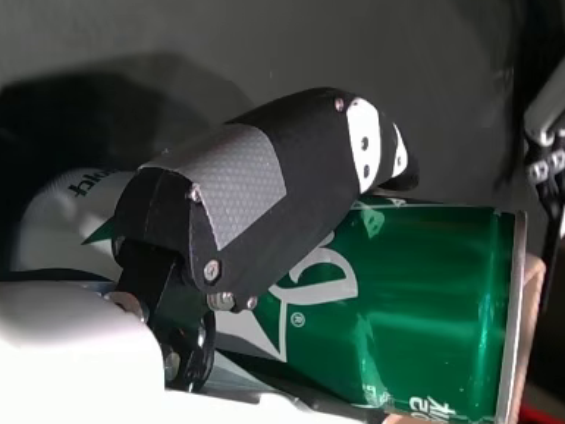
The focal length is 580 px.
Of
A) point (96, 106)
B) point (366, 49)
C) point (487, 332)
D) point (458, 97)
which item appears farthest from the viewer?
point (458, 97)

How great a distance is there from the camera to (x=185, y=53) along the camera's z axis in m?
0.199

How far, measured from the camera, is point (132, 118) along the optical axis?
0.195 meters

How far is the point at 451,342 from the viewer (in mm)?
115

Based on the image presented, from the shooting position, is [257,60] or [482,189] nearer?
[257,60]

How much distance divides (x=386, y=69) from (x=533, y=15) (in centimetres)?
15.0

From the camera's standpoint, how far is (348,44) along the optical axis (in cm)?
25.3

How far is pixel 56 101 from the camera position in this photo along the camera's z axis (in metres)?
0.175

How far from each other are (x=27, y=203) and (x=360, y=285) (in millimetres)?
112

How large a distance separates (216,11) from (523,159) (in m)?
0.314

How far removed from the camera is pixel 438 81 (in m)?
0.313

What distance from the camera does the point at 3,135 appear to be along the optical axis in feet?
0.552

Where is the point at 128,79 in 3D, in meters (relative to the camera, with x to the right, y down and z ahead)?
(-0.050, -0.043, 0.188)

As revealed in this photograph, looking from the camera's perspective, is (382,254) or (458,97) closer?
(382,254)

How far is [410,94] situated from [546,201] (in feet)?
0.838

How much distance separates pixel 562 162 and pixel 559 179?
2.7 cm

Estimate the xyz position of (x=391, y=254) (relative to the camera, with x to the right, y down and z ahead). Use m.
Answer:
(0.023, 0.009, 0.124)

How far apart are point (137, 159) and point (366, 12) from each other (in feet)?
0.404

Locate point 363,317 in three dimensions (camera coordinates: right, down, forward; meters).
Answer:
(0.017, 0.022, 0.123)

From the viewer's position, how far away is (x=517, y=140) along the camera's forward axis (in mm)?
415

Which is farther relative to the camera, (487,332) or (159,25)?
(159,25)

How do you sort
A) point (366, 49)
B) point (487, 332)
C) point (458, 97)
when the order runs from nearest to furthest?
point (487, 332) → point (366, 49) → point (458, 97)

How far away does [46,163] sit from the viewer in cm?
18.0
